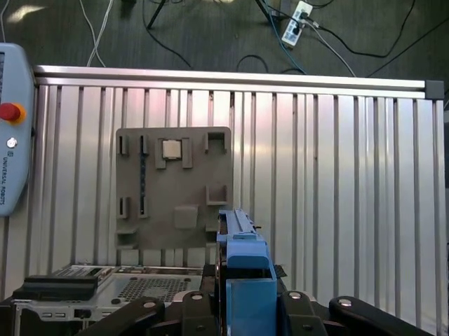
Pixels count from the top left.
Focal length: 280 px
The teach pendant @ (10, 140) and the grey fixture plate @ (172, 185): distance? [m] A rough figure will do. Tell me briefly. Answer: 0.28 m or so.
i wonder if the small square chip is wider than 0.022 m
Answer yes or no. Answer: Yes
